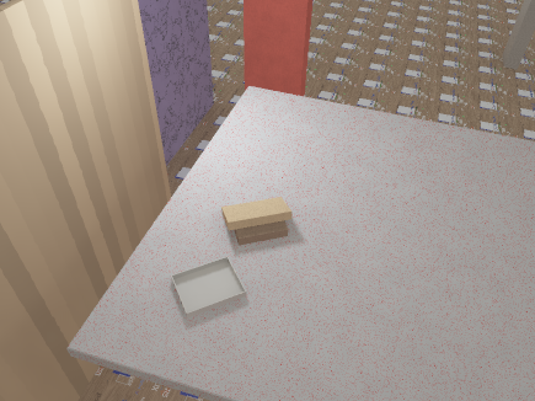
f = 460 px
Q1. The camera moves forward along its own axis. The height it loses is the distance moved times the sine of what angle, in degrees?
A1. 43

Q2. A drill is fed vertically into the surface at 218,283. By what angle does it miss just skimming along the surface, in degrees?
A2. 90

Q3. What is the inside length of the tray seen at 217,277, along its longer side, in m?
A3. 0.11

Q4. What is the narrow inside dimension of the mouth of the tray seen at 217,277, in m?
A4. 0.09

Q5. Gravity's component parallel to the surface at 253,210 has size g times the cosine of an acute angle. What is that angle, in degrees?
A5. 71

